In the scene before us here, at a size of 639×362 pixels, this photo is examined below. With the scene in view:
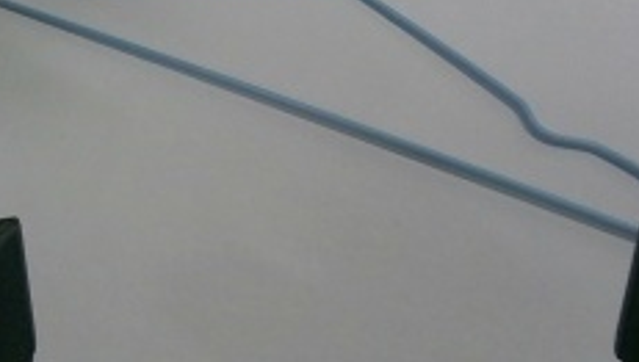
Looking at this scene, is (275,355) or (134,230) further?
(134,230)

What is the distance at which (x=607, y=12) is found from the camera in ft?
1.115

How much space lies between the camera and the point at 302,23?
34.1 centimetres

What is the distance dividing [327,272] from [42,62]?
0.205 m

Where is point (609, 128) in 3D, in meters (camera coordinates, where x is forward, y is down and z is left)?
(0.289, -0.023, -0.131)

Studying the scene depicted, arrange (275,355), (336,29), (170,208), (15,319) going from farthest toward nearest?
(336,29), (170,208), (275,355), (15,319)

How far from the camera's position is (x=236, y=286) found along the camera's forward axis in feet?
0.788

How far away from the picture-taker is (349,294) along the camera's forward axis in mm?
238

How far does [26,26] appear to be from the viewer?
34.5 cm

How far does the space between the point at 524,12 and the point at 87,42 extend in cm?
24.3

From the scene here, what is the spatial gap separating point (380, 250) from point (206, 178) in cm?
8.6

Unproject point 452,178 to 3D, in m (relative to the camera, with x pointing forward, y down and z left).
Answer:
(0.273, -0.001, -0.058)

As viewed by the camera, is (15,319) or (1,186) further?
(1,186)

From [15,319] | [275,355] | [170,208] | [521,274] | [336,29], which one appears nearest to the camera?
[15,319]

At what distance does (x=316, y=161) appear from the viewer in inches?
11.02

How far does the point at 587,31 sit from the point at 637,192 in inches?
4.12

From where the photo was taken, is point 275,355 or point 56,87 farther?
point 56,87

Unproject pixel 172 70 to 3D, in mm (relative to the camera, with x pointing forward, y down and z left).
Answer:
(320, -59, 79)

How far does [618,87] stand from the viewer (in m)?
0.305

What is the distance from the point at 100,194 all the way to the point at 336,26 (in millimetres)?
159

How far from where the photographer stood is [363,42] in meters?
0.330

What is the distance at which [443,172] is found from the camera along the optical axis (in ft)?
0.902

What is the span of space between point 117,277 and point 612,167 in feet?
0.718
